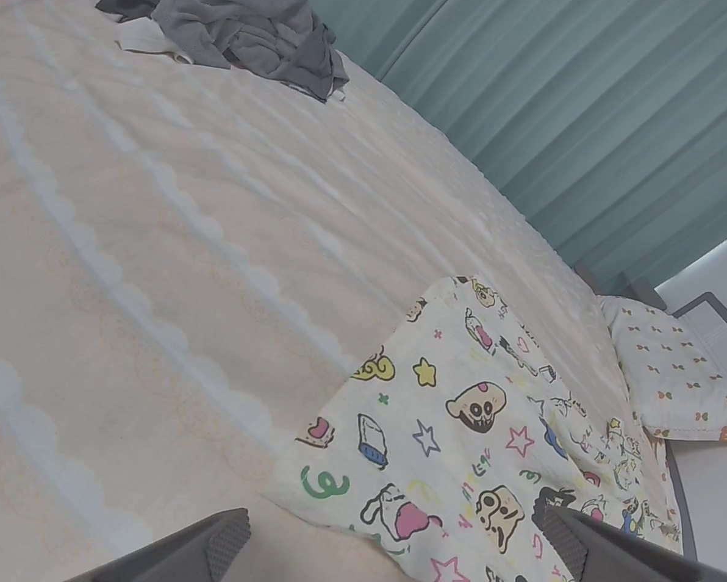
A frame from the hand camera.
For the spot at pixel (672, 227) and the spot at pixel (352, 485), whose distance to the camera is larger?

The spot at pixel (672, 227)

Estimate depth: the spot at pixel (554, 129). Round it. Spell it out.

One hundred twenty centimetres

Is the spot at pixel (576, 500) nearer the camera than the spot at pixel (189, 476) is? Yes or no?

No

I'm wondering how far the spot at pixel (554, 129) is from the spot at pixel (672, 227). Round it. Spell it out.

Seventy-five centimetres

Find the depth of the spot at pixel (374, 177). Round it. Spell it out.

Forty-four centimetres

the spot at pixel (491, 95) further than 60 centimetres from cam
Yes or no?

Yes

